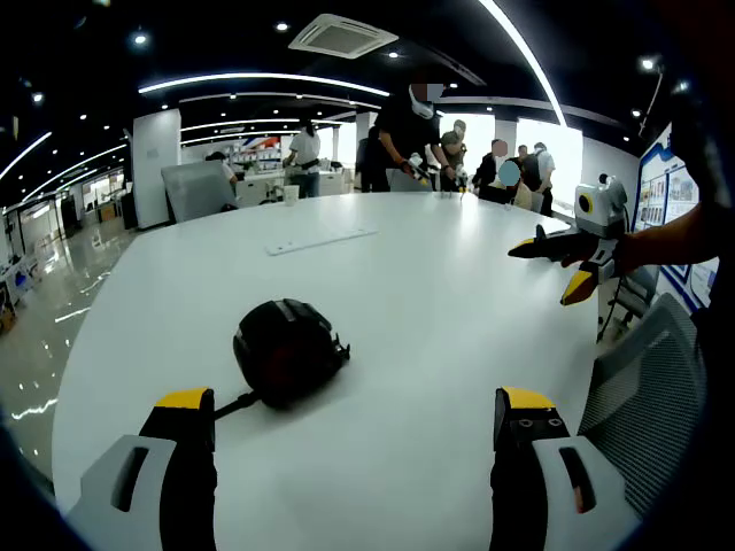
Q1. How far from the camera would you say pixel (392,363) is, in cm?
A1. 25.4cm

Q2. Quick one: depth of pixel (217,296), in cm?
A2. 35.3cm

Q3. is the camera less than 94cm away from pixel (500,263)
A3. Yes

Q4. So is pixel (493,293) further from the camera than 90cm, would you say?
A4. No

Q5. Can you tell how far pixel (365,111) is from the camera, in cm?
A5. 543.0cm

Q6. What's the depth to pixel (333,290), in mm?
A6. 385mm

